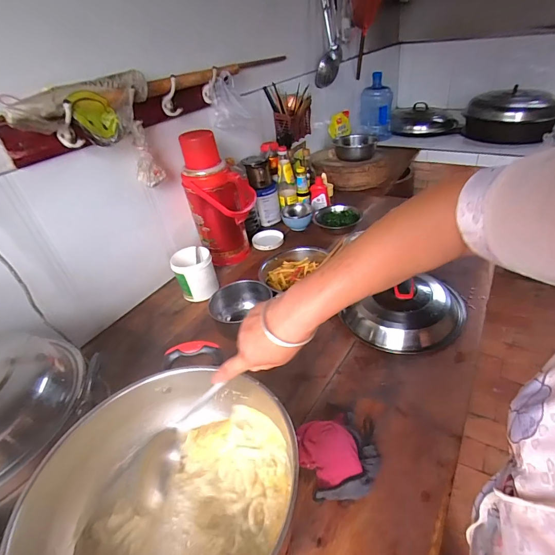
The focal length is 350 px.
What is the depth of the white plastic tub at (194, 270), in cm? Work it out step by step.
Edges: (184, 248), (208, 300)
Physical span ≈ 17.3 cm
Span in the image = √((208 − 184)² + (300 − 248)²) = 57 px
Distance = focal length × physical span / span in the image = 350 × 17.3 / 57 = 106.2 cm
